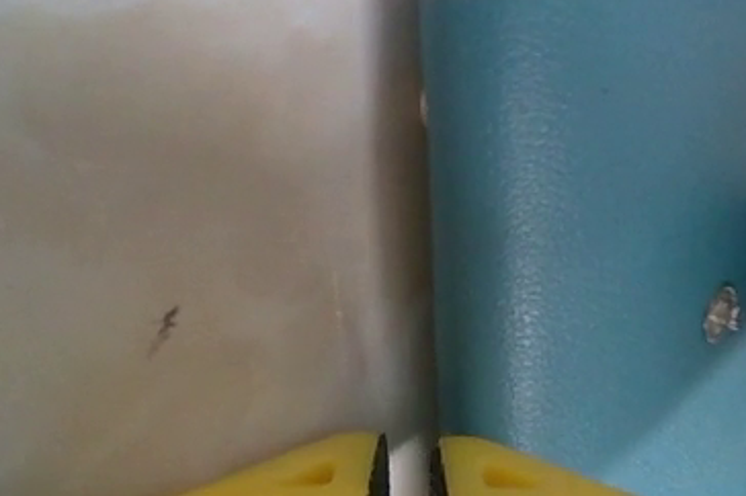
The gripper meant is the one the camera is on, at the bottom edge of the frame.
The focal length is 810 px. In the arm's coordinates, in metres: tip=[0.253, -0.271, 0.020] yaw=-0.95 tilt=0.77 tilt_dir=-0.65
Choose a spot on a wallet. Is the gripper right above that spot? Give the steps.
Wallet: pixel (634, 201)
Spot straight below the gripper: (376, 450)
Error right in the picture ≈ 0.025 m
Error up in the picture ≈ 0.030 m
Picture right, in the arm's axes = (cos(yaw), sin(yaw)) = (cos(-0.95), sin(-0.95)) = (0.582, -0.813)
Picture up, in the arm's axes = (-sin(yaw), cos(yaw)) = (0.813, 0.582)
Move = error right × picture right + error up × picture up = 0.025 × (0.582, -0.813) + 0.030 × (0.813, 0.582) = (0.039, -0.003) m
Target = tip + move = (0.253, -0.271) + (0.039, -0.003) = (0.292, -0.274) m
Distance to move = √(0.039² + (-0.003)²) = 0.039 m
Lined up (within 0.02 m)? 0.039 ≥ 0.02, so no
